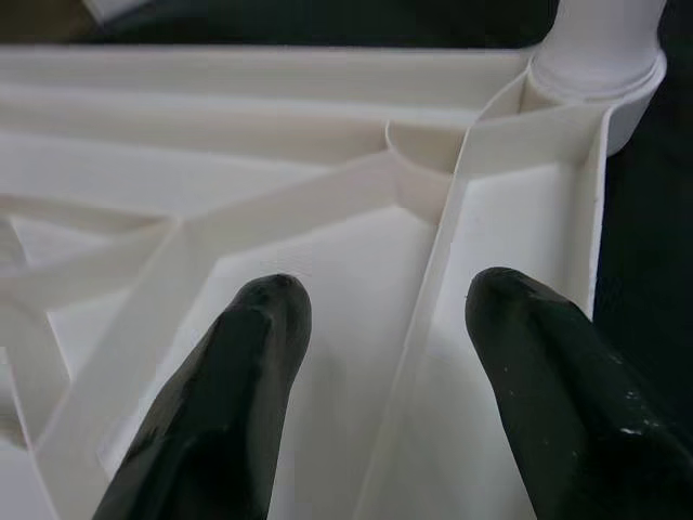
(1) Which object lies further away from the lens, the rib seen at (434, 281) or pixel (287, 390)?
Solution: the rib seen at (434, 281)
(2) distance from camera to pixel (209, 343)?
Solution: 6.9 cm
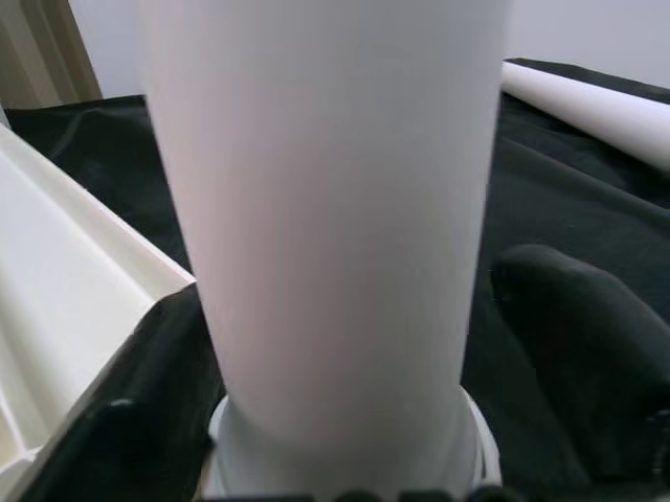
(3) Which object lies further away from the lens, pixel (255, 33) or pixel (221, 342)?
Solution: pixel (221, 342)
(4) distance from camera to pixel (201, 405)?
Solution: 6.5 cm
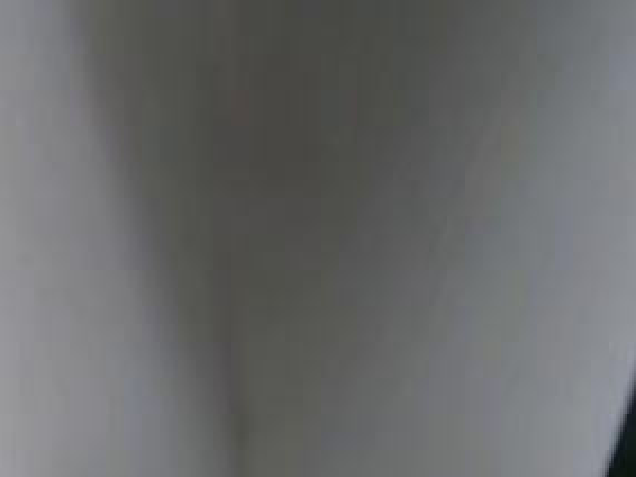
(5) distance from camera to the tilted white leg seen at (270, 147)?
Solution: 4.2 cm
